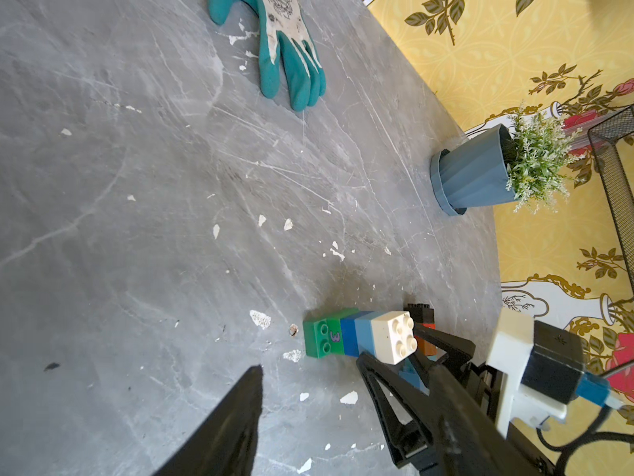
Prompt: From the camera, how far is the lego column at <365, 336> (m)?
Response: About 0.229m.

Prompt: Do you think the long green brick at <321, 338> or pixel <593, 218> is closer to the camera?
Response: It looks like the long green brick at <321, 338> is nearer.

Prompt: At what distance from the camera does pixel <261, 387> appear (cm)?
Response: About 10.0cm from the camera.

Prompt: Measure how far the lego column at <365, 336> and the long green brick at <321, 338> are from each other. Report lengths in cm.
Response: 4.9cm or so.

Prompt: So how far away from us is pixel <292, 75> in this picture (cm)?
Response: 29.6cm from the camera.

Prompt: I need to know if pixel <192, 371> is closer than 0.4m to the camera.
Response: yes

